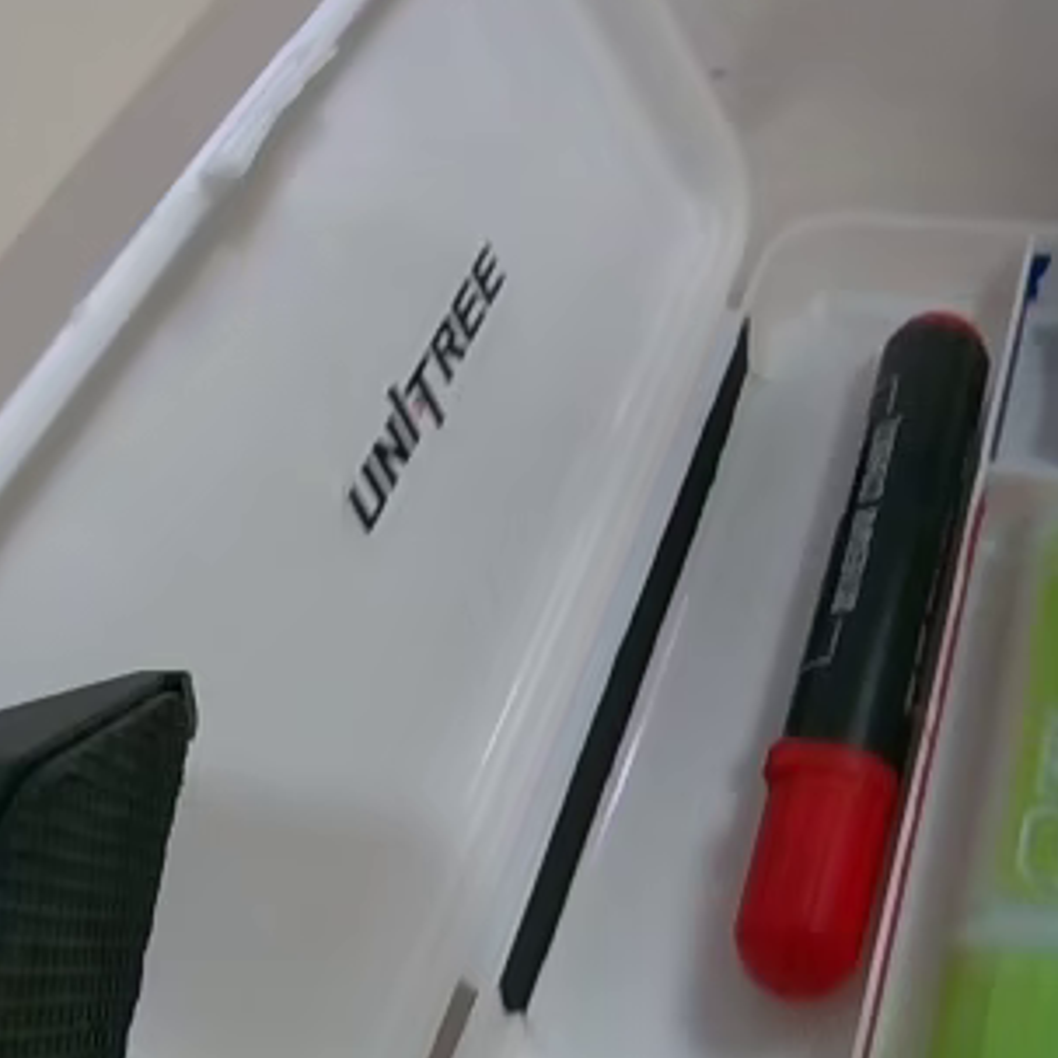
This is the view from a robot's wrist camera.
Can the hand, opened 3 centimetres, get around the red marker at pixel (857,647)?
yes
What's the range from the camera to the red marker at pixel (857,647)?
about 20.8 centimetres
